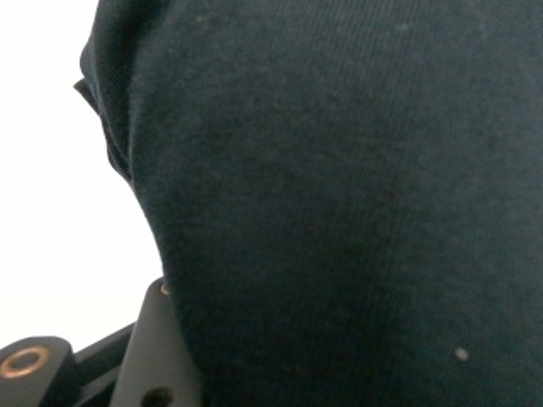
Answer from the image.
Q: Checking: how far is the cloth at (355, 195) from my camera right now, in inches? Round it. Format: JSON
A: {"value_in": 2}
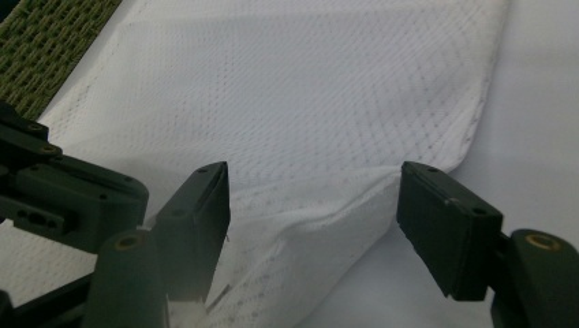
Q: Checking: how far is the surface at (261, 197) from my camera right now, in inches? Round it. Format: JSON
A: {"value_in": 7}
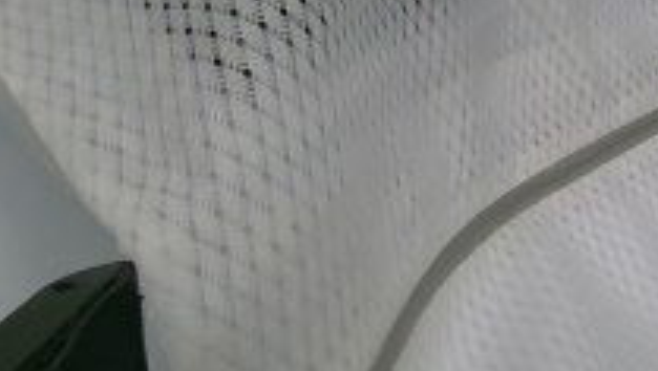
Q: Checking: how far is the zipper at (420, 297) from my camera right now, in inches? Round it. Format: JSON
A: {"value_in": 9}
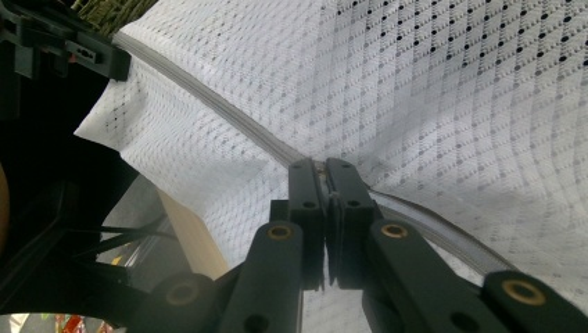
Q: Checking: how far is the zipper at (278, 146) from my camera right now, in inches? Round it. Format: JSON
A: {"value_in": 6}
